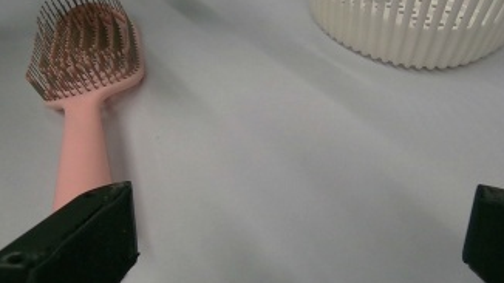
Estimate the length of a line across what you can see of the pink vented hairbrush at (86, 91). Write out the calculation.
Actual size ≈ 6.0 cm
Opposite edges: (44, 100), (139, 80)
Apparent size = √((139 - 44)² + (100 - 80)²) = 97 px
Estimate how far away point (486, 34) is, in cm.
19.6
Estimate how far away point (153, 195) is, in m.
0.184
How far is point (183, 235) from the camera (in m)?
0.168
